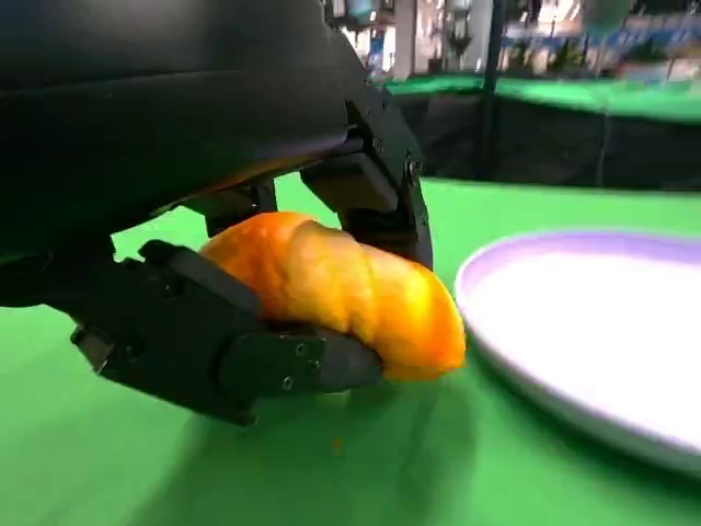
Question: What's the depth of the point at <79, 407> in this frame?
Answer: 18.1 cm.

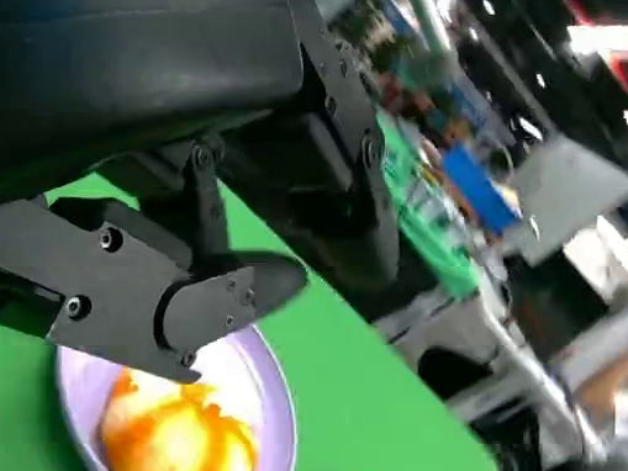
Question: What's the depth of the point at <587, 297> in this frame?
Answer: 119.7 cm.

